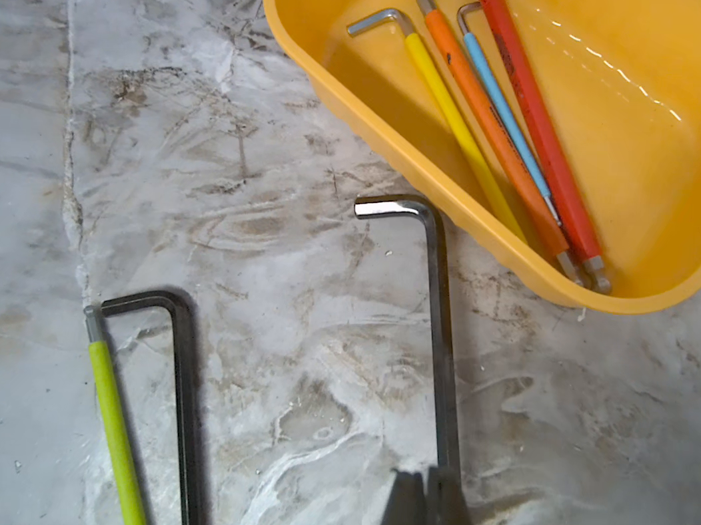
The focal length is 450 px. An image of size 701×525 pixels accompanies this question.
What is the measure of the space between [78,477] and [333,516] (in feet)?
0.405

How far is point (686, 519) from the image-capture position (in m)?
0.198

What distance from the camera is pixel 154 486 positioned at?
24.0cm

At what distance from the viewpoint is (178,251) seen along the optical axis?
26.5 centimetres

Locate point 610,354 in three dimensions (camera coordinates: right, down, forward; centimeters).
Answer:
(13.7, 4.5, 21.9)

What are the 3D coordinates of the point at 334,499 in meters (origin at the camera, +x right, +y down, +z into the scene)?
(-0.005, 0.105, 0.225)

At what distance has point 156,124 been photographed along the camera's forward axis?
0.935 ft

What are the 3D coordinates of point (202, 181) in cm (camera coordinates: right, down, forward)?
(-8.1, -4.4, 27.3)

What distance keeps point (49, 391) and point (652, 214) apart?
32.7 centimetres

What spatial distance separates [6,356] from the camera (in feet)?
0.870

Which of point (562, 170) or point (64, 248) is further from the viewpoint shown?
point (64, 248)

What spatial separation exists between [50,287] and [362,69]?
0.668 feet

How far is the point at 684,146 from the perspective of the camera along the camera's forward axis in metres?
0.229

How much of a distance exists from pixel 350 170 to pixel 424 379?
11.7 centimetres

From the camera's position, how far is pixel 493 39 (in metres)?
0.265

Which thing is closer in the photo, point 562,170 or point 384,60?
point 562,170

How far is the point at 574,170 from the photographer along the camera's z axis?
23.9cm

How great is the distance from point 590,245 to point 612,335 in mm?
46

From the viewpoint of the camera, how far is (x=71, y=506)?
9.59 inches

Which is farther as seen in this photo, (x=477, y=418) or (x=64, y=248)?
(x=64, y=248)
